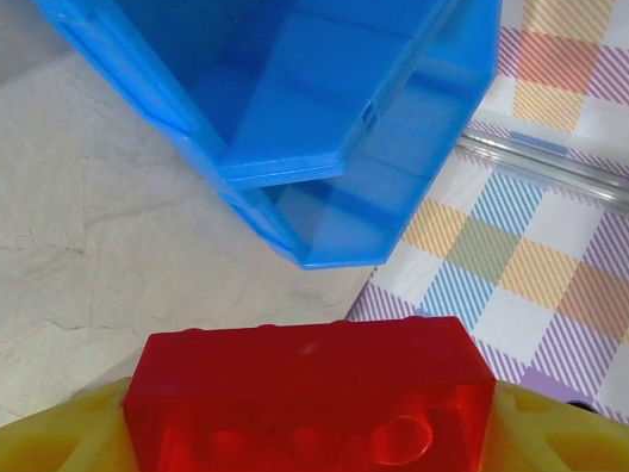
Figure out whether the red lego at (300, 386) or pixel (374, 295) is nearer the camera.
red lego at (300, 386)

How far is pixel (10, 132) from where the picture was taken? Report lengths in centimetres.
21.1

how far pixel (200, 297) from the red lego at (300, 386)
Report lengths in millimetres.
319

